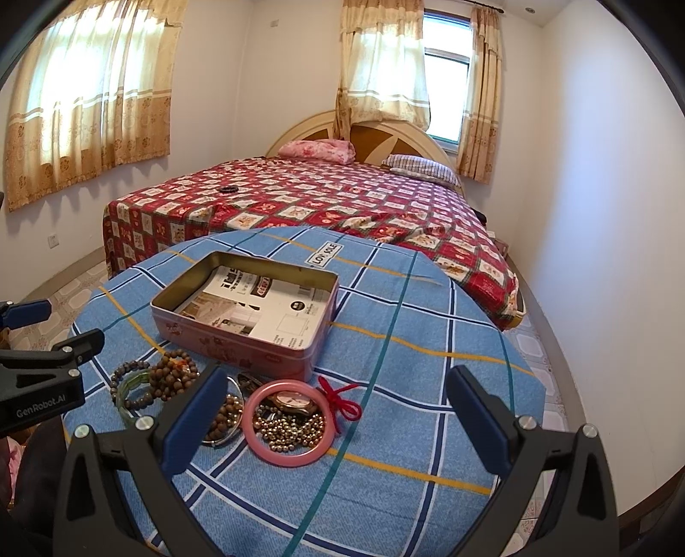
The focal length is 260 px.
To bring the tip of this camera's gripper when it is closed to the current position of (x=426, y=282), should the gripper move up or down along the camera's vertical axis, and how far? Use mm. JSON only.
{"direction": "up", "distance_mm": 52}

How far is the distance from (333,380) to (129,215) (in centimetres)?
104.0

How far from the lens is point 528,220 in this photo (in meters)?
1.785

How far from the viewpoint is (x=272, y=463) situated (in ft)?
0.557

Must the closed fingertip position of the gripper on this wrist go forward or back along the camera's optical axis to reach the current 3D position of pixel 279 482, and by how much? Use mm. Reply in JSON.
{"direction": "forward", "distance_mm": 26}

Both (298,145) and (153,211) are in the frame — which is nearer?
(153,211)

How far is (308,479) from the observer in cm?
16.2

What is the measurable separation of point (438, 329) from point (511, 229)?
2369 mm

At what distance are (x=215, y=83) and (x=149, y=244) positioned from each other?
220.5 centimetres

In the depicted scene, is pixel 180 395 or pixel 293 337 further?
pixel 293 337

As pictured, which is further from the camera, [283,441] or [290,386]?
[290,386]

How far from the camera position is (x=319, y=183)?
1.118 m

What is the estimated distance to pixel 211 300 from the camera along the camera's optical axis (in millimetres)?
336

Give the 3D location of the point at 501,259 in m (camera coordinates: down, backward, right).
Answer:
(-0.103, -0.700, 0.522)

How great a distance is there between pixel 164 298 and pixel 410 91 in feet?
8.176

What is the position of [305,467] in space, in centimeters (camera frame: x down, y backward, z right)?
(13.7, -17.2, -2.3)

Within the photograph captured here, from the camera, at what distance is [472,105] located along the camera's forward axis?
1583mm

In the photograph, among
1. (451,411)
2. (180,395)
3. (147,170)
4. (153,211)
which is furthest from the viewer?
(147,170)

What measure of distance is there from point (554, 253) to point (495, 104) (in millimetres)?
1354

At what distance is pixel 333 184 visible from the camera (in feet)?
3.720

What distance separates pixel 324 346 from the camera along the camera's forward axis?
0.963ft

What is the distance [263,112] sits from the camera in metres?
2.215

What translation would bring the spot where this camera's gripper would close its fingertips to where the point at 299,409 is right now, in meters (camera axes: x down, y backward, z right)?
(0.060, -0.072, -0.030)

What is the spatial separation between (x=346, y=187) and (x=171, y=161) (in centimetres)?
182.3

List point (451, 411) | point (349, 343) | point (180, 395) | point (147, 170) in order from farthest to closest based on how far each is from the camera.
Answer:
point (147, 170)
point (349, 343)
point (451, 411)
point (180, 395)

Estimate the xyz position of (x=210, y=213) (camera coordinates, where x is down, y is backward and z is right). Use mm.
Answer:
(-231, -687, -364)

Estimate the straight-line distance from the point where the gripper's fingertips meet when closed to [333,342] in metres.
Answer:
0.172
